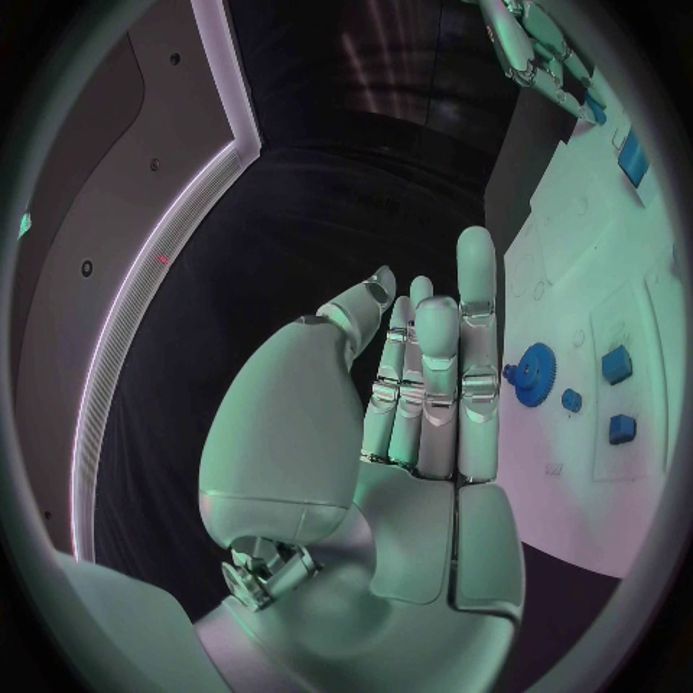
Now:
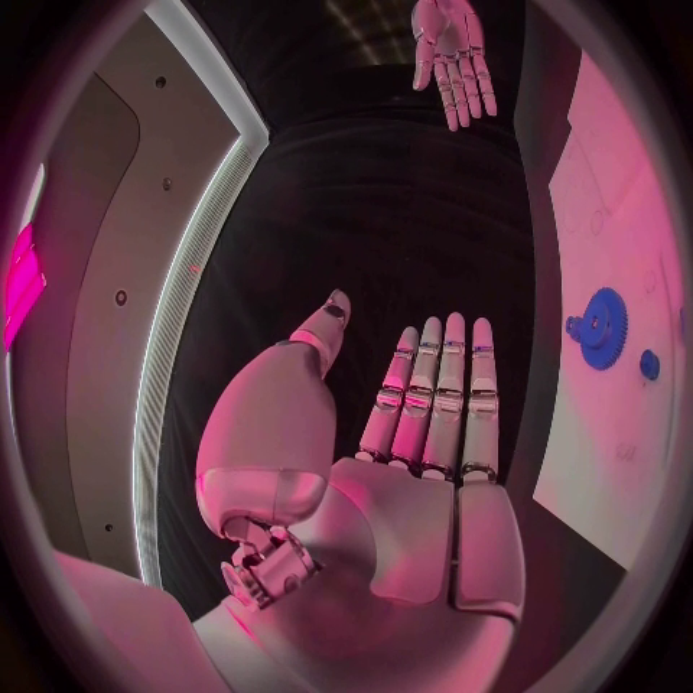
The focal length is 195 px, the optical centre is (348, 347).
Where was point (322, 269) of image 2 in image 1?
[291, 292]
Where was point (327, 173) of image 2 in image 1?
[308, 202]
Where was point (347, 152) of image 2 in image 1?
[331, 187]
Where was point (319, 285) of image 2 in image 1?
[290, 304]
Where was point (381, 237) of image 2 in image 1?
[351, 274]
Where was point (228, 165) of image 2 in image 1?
[216, 165]
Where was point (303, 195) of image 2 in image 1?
[283, 217]
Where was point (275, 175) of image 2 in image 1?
[259, 189]
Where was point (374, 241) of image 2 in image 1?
[343, 277]
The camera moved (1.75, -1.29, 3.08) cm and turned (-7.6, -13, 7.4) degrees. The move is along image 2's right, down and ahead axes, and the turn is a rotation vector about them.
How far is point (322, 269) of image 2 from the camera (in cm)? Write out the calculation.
Match in image 1: (291, 292)
Lens distortion: too large to triangulate
Estimated depth ≈ 77.1 cm
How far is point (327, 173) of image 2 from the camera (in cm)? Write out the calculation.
Match in image 1: (308, 202)
Lens distortion: too large to triangulate
Estimated depth ≈ 91.8 cm
